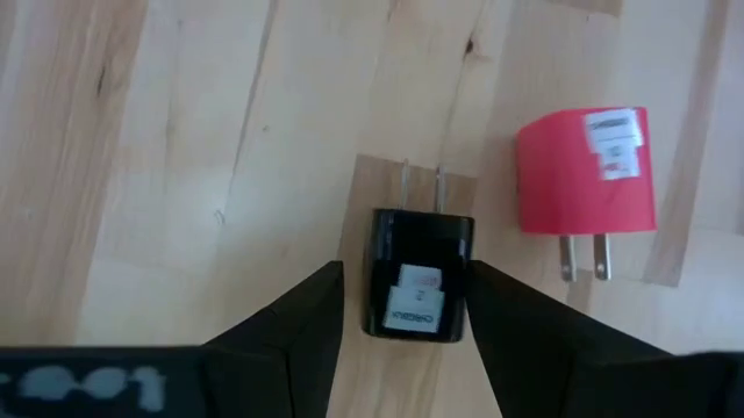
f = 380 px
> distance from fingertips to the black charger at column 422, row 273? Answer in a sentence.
The straight-line distance between the gripper tips and the black charger at column 422, row 273 is 5 mm.
